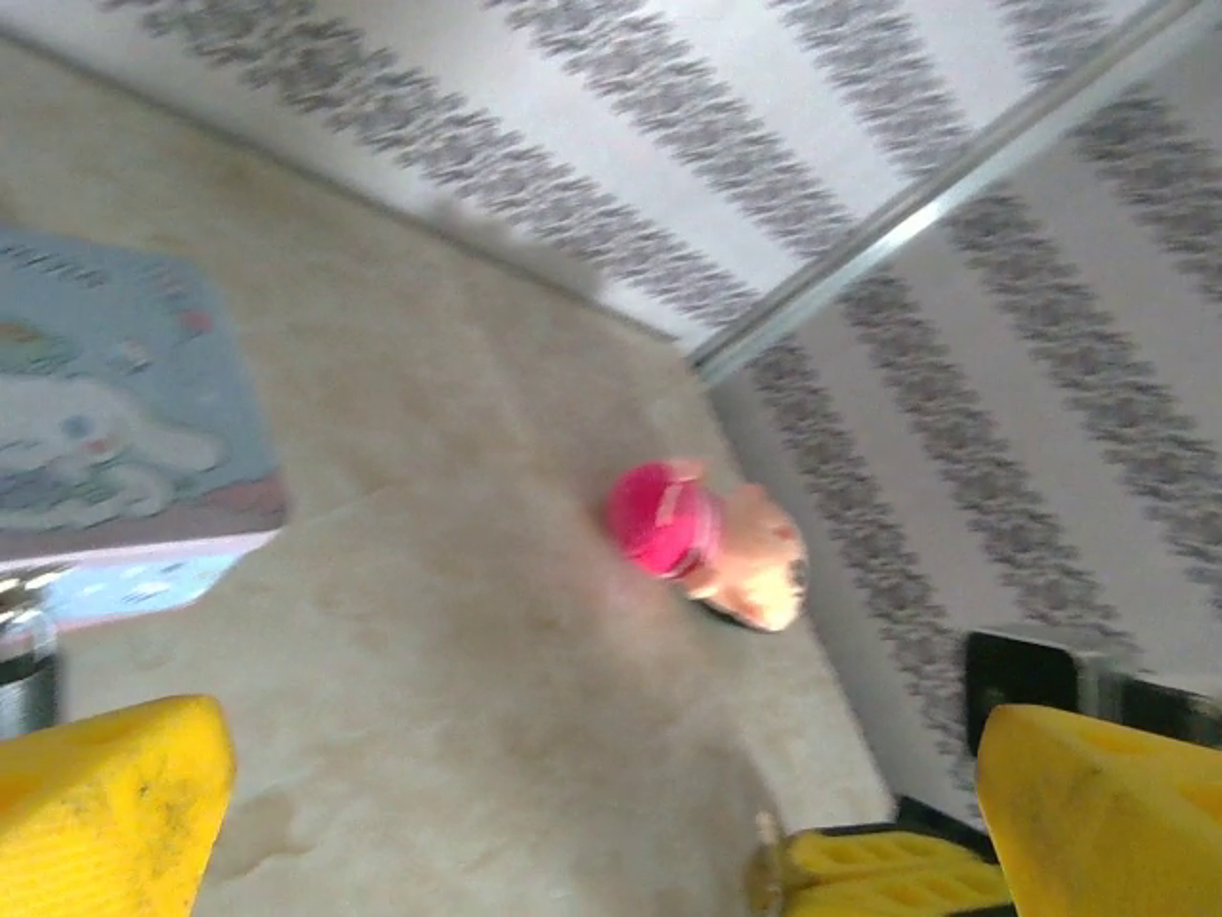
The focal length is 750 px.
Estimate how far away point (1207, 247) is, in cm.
65.6
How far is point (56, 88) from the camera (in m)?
0.412
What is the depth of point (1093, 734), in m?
0.081
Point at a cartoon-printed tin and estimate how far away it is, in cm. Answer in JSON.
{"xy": [142, 486], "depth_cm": 25.1}
